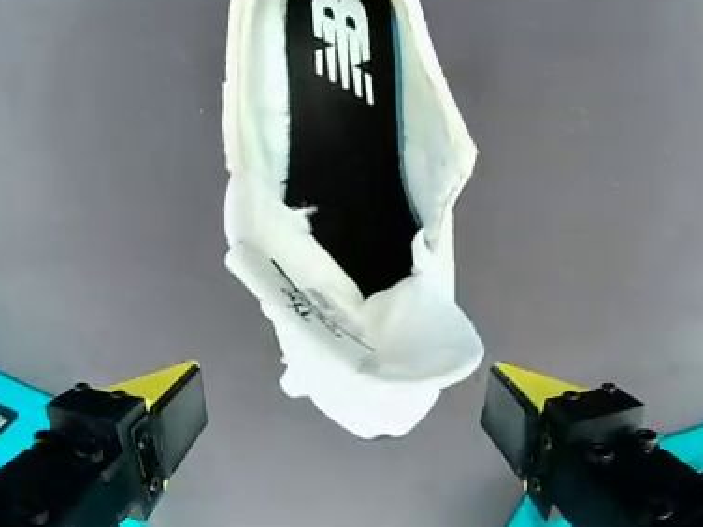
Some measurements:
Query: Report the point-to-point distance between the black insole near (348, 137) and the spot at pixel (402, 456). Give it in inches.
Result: 9.8 inches
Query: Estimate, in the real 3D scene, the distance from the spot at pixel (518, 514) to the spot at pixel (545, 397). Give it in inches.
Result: 13.5 inches
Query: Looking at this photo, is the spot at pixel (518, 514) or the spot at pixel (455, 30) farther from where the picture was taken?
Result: the spot at pixel (518, 514)
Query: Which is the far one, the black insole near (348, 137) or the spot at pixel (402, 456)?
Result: the spot at pixel (402, 456)
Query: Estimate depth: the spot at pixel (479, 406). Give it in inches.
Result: 10.9 inches
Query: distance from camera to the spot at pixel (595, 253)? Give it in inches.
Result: 9.4 inches
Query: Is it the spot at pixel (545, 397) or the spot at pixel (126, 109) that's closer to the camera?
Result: the spot at pixel (545, 397)
